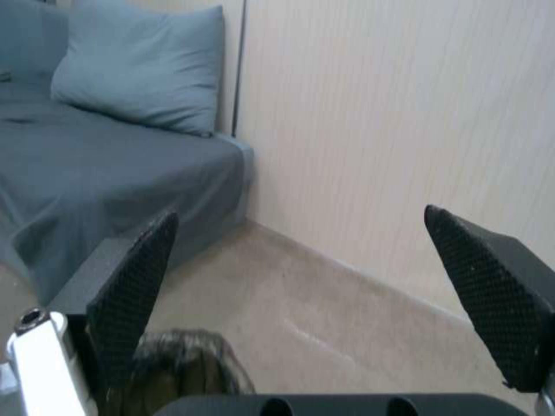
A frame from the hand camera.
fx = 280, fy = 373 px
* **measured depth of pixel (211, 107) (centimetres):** 119.7
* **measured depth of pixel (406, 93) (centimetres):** 95.8
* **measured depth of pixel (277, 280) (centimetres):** 102.6
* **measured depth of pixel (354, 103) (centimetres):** 104.3
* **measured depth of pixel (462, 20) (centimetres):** 84.5
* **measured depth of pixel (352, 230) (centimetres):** 115.3
